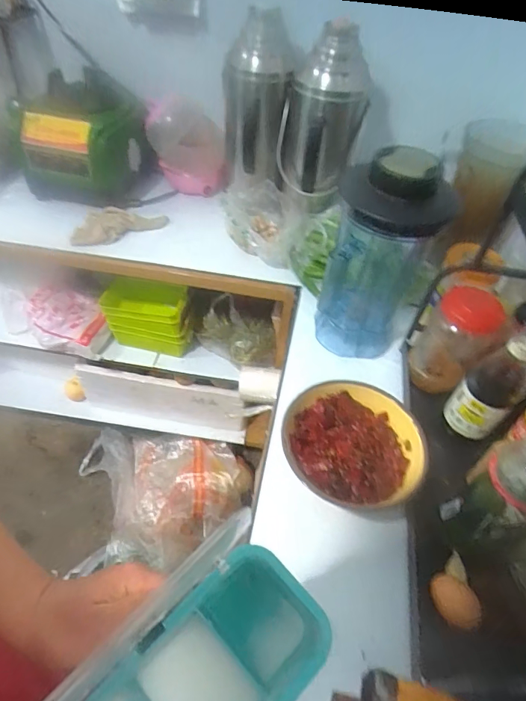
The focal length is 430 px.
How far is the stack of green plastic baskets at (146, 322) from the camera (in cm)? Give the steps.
Endpoints: (104, 318), (191, 318)
Physical span ≈ 21.4 cm
Span in pixels = 191 − 104 = 87 px
Distance from the camera = focal length × physical span / span in pixels = 430 × 21.4 / 87 = 105.8 cm
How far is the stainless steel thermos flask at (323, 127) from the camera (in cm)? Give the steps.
Endpoints: (356, 24), (292, 200)
Physical span ≈ 36.5 cm
Span in pixels = √((356 − 292)² + (200 − 24)²) = 187 px
Distance from the camera = focal length × physical span / span in pixels = 430 × 36.5 / 187 = 83.9 cm
